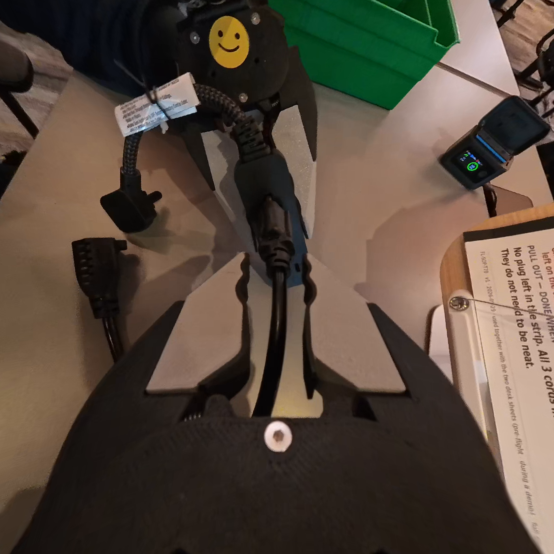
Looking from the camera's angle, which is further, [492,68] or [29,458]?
[492,68]

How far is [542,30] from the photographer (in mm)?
2834

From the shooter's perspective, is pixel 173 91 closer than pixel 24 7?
Yes

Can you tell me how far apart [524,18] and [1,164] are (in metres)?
5.10

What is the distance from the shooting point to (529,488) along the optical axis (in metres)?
0.14

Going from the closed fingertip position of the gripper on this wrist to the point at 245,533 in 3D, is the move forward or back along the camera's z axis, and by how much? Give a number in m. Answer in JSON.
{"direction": "back", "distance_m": 0.115}

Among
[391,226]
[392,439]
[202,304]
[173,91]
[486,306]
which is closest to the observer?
[392,439]

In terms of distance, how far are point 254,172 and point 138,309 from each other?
15.0 cm

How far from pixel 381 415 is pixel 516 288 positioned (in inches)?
7.29

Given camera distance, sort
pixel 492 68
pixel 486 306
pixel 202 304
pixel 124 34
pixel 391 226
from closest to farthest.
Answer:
pixel 202 304 < pixel 486 306 < pixel 124 34 < pixel 391 226 < pixel 492 68

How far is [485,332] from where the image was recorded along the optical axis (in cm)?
16.9

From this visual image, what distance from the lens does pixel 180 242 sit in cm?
22.7

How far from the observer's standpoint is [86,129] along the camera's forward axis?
23.4 centimetres

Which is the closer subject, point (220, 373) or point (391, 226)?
point (220, 373)

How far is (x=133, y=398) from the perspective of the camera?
0.06m

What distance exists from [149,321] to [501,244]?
0.959 feet

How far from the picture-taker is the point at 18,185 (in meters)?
0.20

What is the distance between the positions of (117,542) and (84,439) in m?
0.03

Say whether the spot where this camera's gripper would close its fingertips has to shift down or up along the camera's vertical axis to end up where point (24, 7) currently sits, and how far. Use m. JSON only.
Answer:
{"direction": "up", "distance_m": 0.232}

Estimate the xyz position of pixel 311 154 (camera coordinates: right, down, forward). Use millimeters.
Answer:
(27, -96, 182)

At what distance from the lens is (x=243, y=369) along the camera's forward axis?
73 mm

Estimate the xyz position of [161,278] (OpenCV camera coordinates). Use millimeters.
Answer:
(-106, 1, 213)

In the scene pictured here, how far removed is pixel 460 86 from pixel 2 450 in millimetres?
798

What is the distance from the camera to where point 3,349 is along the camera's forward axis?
6.69 inches

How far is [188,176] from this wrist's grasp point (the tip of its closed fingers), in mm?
164

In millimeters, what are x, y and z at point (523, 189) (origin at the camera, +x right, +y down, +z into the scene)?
(442, -156, 417)

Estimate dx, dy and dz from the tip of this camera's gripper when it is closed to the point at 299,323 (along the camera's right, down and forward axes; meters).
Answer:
(0.023, 0.062, 0.083)
